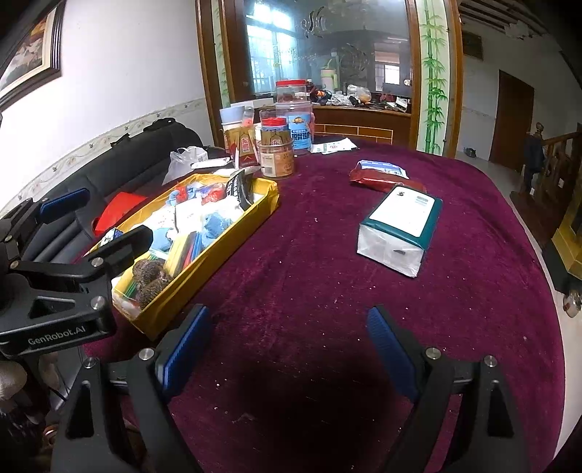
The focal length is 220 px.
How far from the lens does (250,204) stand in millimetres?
338

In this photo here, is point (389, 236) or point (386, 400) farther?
point (389, 236)

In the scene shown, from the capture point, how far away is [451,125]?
2.956 feet

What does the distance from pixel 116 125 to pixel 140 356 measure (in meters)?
1.665

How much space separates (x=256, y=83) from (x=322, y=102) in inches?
25.04

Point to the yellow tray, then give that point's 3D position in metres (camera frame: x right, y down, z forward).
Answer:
(204, 261), at (-0.101, 0.019, 0.251)

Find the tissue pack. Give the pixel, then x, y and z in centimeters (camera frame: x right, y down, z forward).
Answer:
(399, 229), at (12.6, -1.8, 23.4)

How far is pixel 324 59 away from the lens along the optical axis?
1058 mm

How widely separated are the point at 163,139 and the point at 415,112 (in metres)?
1.544

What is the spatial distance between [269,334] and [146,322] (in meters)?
0.130

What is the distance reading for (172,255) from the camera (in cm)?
27.6

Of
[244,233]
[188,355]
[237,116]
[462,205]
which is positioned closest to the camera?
[188,355]

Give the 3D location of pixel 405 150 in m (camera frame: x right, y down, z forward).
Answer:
(0.383, -0.313, 0.622)

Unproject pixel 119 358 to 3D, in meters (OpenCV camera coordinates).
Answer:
(-0.195, 0.130, 0.177)

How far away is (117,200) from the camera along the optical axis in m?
0.826

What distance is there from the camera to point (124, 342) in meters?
0.193

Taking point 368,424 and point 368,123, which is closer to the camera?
point 368,424

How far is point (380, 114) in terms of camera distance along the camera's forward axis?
1010 mm

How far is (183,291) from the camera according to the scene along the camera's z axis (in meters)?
0.230
